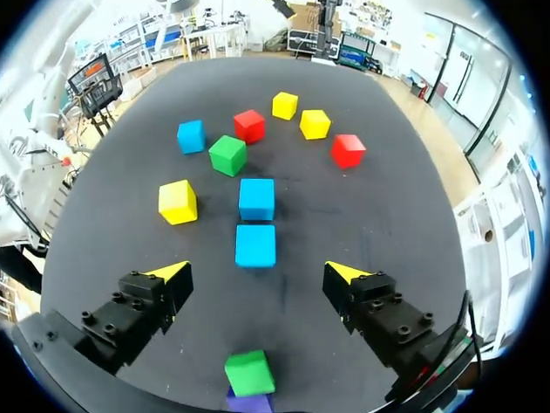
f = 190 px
Give an estimate of the distance between the point at column 239, row 285 and the point at column 120, row 100. [centimeters] A rough figure will do.
332
Give an estimate of the distance between the point at column 137, row 285 and the point at column 245, row 83. [centimeters] A rough figure will do.
40
Give an estimate of the distance between the point at column 376, row 101 and the point at column 320, row 198. [centimeters] A rough figure will do.
34
